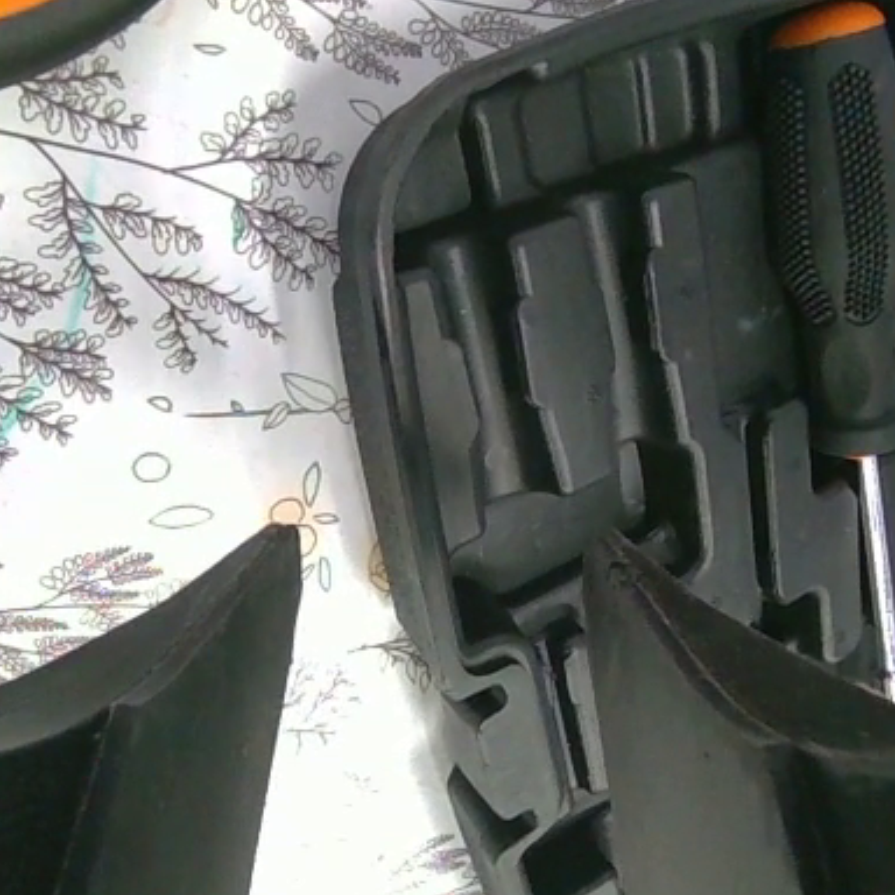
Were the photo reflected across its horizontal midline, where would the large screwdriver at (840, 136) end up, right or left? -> Right
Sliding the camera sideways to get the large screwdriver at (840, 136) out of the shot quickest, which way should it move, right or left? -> Left
